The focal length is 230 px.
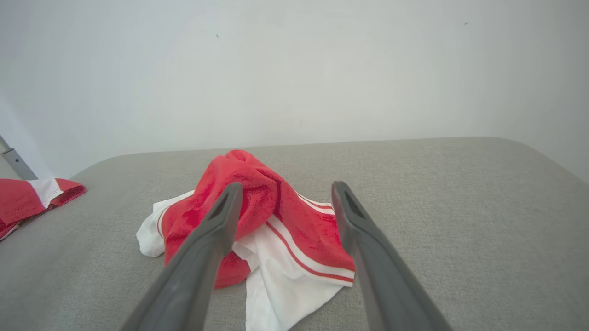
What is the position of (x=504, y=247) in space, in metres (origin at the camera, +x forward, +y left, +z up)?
(0.231, -0.223, -0.069)

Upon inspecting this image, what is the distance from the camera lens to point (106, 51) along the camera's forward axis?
0.65 meters

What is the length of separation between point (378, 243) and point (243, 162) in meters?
0.16

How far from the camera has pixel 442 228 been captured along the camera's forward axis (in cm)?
26.0

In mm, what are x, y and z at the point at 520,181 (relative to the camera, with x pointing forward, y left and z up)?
(315, -327, 2)

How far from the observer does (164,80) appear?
0.67 meters

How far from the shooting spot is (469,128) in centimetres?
56.9

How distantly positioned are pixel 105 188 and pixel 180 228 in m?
0.38

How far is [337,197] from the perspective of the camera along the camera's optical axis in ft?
0.33

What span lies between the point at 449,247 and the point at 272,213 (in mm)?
196

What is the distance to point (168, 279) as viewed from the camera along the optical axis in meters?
0.06

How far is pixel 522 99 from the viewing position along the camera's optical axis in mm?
507

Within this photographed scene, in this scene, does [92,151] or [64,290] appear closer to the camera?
[64,290]

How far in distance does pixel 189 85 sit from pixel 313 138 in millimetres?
401

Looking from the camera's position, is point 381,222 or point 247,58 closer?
point 381,222

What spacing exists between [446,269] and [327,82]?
20.02 inches

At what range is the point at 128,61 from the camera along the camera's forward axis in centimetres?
65.9

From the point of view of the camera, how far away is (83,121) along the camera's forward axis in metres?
0.81

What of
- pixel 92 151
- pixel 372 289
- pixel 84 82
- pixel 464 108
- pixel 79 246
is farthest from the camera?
pixel 92 151

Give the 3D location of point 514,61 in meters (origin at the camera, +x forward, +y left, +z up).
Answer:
(0.475, -0.487, 0.270)

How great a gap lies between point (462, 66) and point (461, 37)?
0.06 metres

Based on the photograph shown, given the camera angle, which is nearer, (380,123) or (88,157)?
(380,123)

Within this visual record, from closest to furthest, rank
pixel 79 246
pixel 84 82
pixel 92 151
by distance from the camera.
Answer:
pixel 79 246
pixel 84 82
pixel 92 151
